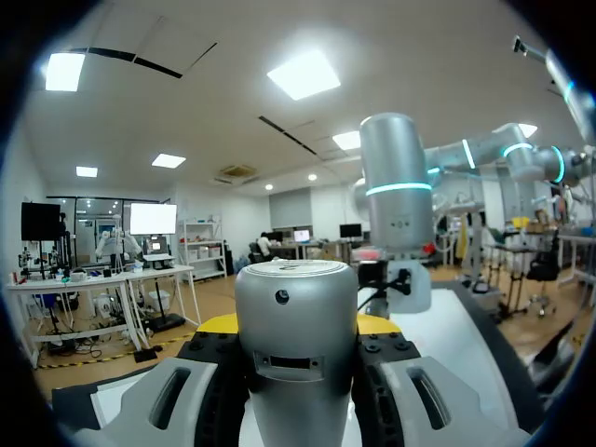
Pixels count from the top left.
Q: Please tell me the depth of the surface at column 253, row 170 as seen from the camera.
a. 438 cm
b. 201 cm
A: a
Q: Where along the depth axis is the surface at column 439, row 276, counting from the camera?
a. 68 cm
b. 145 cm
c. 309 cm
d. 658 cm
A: c
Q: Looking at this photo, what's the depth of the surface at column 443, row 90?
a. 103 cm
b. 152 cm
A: b
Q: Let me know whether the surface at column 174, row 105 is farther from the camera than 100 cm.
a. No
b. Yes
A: b
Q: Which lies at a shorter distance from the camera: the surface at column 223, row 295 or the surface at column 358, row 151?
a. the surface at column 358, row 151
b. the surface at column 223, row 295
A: b
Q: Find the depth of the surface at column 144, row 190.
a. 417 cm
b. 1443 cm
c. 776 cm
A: a
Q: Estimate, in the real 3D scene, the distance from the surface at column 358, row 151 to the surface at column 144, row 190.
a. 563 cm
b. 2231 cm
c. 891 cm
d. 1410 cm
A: a
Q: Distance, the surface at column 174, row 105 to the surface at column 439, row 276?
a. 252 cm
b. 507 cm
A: b
